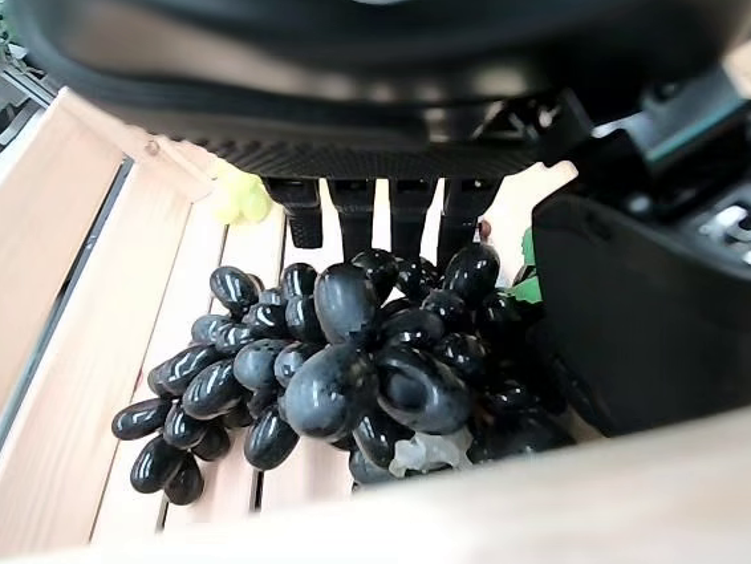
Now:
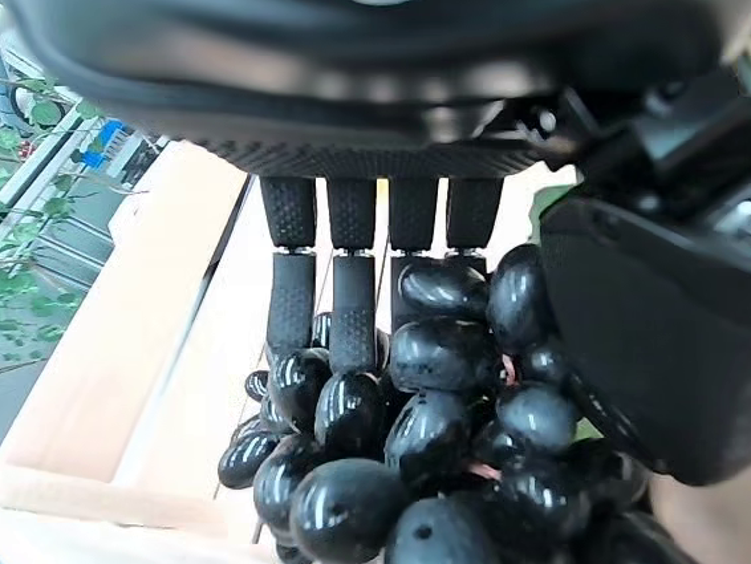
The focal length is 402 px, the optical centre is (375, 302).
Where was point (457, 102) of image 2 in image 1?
on the gripper
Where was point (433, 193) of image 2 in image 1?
on the gripper
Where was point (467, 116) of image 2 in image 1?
on the gripper
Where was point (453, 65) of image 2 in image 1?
on the gripper
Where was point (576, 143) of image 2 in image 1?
on the gripper
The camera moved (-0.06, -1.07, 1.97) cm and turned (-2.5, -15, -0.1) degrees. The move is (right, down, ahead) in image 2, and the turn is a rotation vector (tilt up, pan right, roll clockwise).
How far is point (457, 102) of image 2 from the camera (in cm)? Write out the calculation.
In image 1: it moves with the camera, so can't triangulate
Depth by eye ≈ 5.7 cm
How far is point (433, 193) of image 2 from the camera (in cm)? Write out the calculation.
In image 1: it moves with the camera, so can't triangulate
Depth by eye ≈ 11.2 cm
